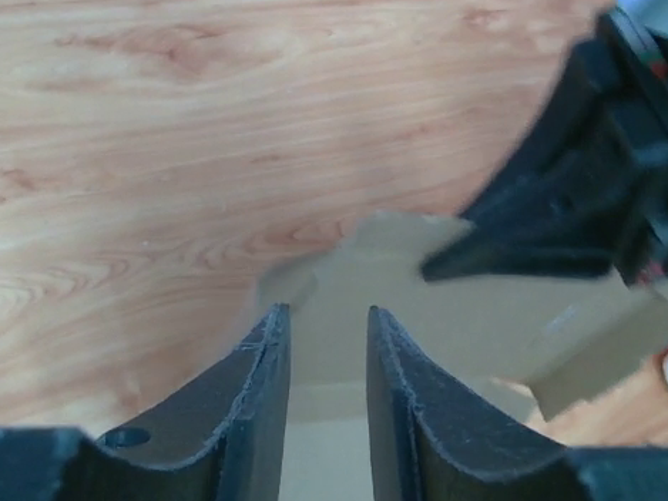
> Does the point at (200, 275) sit beyond the 90 centimetres mark from the camera?
no
> Does the point at (165, 430) sit beyond the 10 centimetres mark from the camera?
no
> Does the point at (539, 412) sit beyond the 20 centimetres mark from the camera?
yes
> Does the point at (237, 212) sit beyond the 29 centimetres mark from the camera?
yes
> Does the point at (259, 231) sit beyond the 70 centimetres mark from the camera?
no
> Does the point at (497, 227) sit beyond the 20 centimetres mark from the camera?
yes
